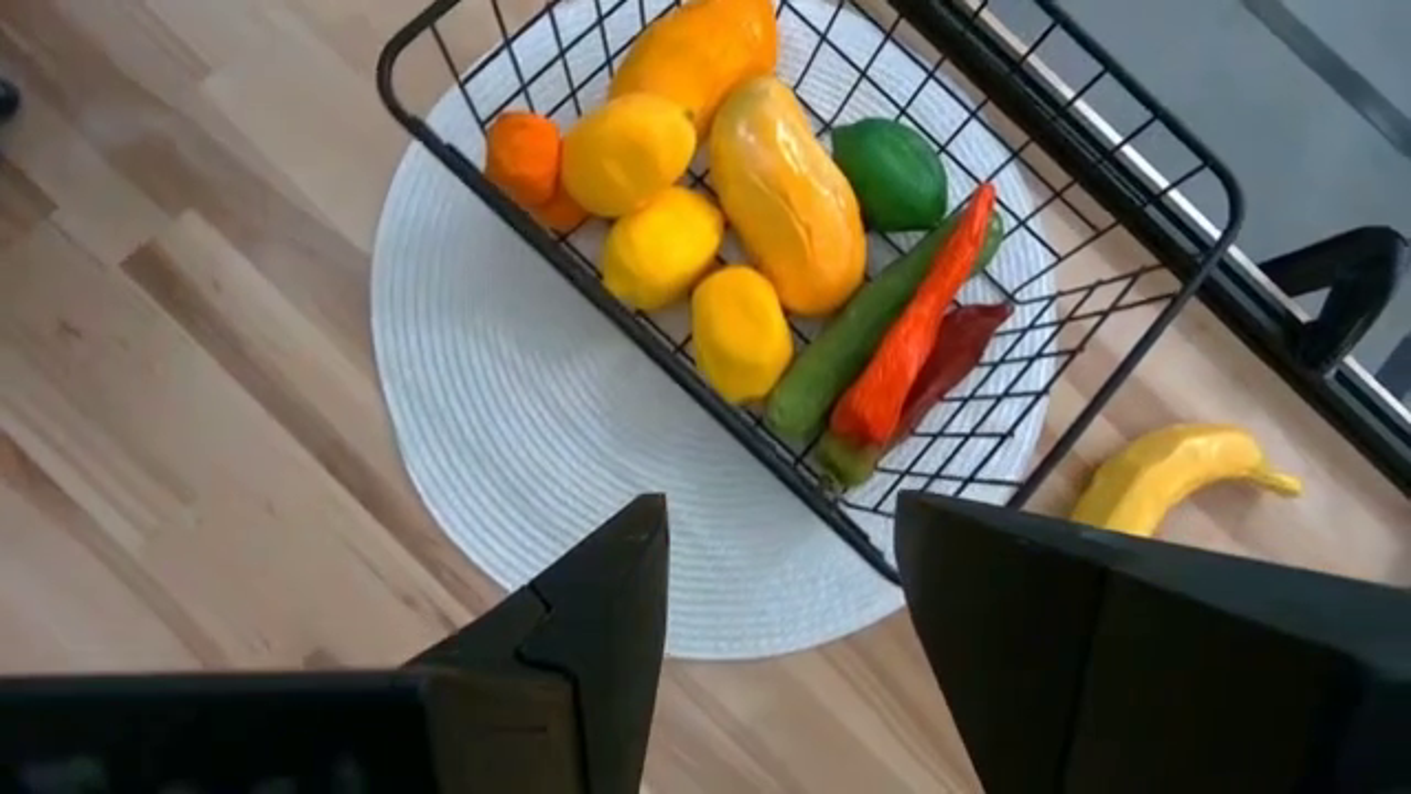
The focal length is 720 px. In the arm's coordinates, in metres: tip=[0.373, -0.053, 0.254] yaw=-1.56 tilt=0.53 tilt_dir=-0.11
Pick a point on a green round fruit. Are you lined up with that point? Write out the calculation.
Green round fruit: at (896, 170)
Where the gripper would land: (705, 519)
Gap right in the image ~ 0.093 m
Gap up in the image ~ 0.174 m
Image right, in the arm's axes = (cos(yaw), sin(yaw)) = (cos(-1.56), sin(-1.56)) = (0.011, -1.000)
Image up, in the arm's axes = (-sin(yaw), cos(yaw)) = (1.000, 0.011)
Move = gap right * image right + gap up * image up = 0.093 * (0.011, -1.000) + 0.174 * (1.000, 0.011) = (0.175, -0.091) m
Goal = tip + move = (0.373, -0.053) + (0.175, -0.091) = (0.548, -0.144) m
Length of the move = sqrt(0.175**2 + (-0.091)**2) = 0.197 m
Lined up (within 0.02 m)? 0.197 >= 0.02, so no
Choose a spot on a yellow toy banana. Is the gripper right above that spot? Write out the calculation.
Yellow toy banana: at (1167, 477)
Where the gripper would land: (705, 519)
Gap right in the image ~ 0.239 m
Gap up in the image ~ 0.021 m
Image right, in the arm's axes = (cos(yaw), sin(yaw)) = (cos(-1.56), sin(-1.56)) = (0.011, -1.000)
Image up, in the arm's axes = (-sin(yaw), cos(yaw)) = (1.000, 0.011)
Move = gap right * image right + gap up * image up = 0.239 * (0.011, -1.000) + 0.021 * (1.000, 0.011) = (0.024, -0.239) m
Goal = tip + move = (0.373, -0.053) + (0.024, -0.239) = (0.397, -0.292) m
Length of the move = sqrt(0.024**2 + (-0.239)**2) = 0.240 m
Lined up (within 0.02 m)? 0.240 >= 0.02, so no
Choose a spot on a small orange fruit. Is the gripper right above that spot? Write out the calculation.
Small orange fruit: at (525, 153)
Where the gripper would land: (705, 519)
Gap right in the image ~ -0.083 m
Gap up in the image ~ 0.158 m
Image right, in the arm's axes = (cos(yaw), sin(yaw)) = (cos(-1.56), sin(-1.56)) = (0.011, -1.000)
Image up, in the arm's axes = (-sin(yaw), cos(yaw)) = (1.000, 0.011)
Move = gap right * image right + gap up * image up = -0.083 * (0.011, -1.000) + 0.158 * (1.000, 0.011) = (0.157, 0.085) m
Goal = tip + move = (0.373, -0.053) + (0.157, 0.085) = (0.530, 0.032) m
Length of the move = sqrt(0.157**2 + 0.085**2) = 0.179 m
Lined up (within 0.02 m)? 0.179 >= 0.02, so no
